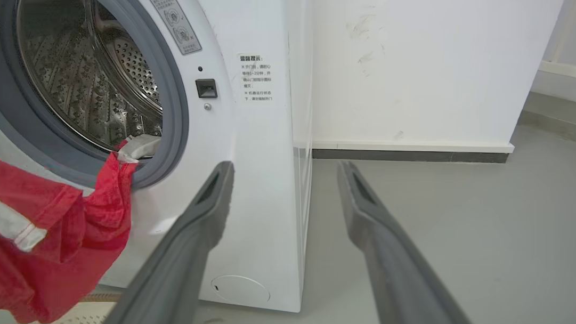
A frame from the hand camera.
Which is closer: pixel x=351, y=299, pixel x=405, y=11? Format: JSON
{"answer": "pixel x=351, y=299"}
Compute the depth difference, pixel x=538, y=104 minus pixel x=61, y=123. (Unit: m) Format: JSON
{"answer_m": 0.686}
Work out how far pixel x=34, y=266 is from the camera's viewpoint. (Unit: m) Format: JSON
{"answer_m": 0.285}
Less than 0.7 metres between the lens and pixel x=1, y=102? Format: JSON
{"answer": true}
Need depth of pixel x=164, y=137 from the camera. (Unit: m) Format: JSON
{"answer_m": 0.341}
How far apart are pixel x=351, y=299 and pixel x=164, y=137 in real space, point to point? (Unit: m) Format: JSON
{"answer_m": 0.507}
